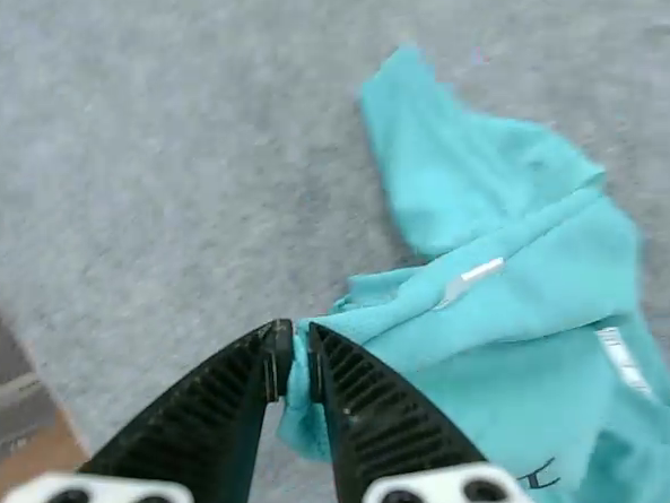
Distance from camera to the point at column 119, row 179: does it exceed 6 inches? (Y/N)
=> Y
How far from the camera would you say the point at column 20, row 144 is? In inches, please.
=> 9.9
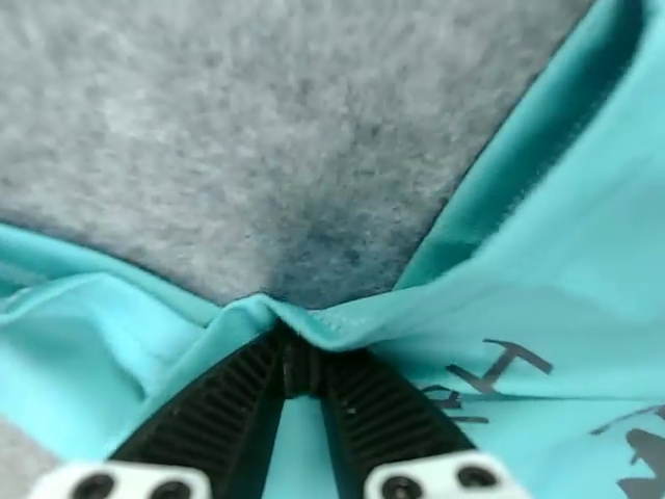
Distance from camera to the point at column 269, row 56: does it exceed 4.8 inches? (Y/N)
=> N
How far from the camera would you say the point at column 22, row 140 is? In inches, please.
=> 3.3
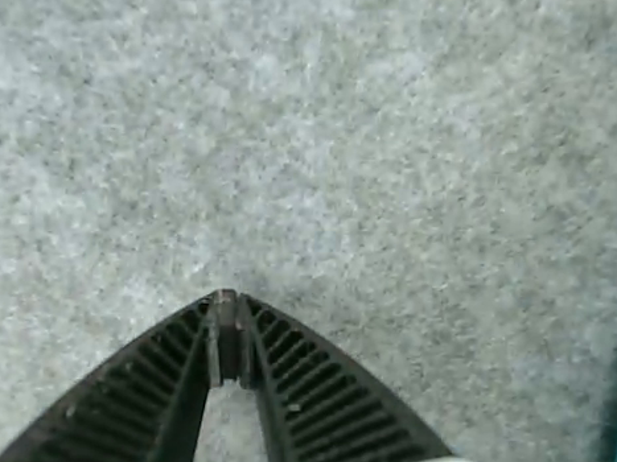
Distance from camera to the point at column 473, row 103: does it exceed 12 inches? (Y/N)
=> N
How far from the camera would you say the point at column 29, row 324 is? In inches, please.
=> 4.9
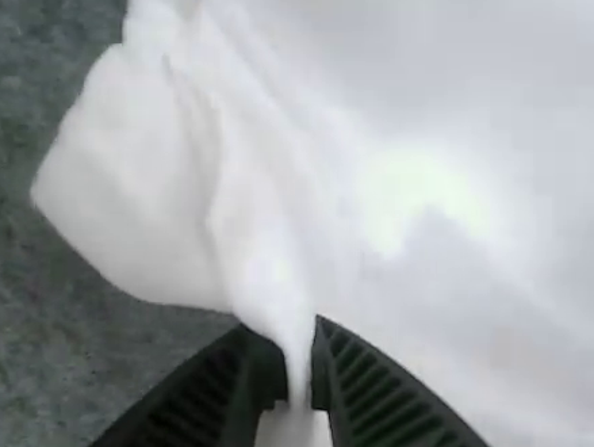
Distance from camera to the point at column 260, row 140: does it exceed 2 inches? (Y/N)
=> Y
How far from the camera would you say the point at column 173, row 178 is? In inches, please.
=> 5.5
